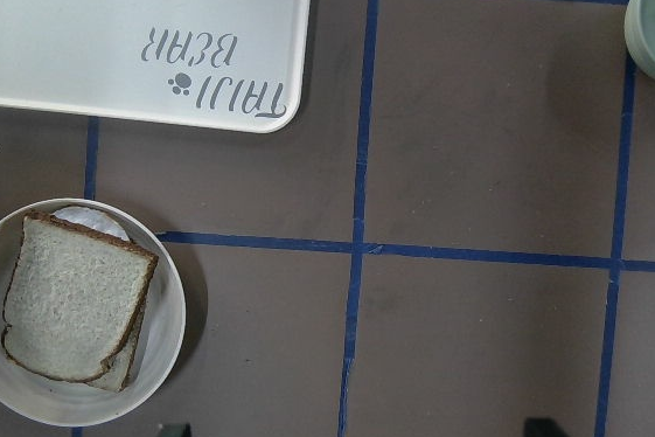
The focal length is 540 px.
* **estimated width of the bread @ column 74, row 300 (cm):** 10.7
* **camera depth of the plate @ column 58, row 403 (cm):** 48.9
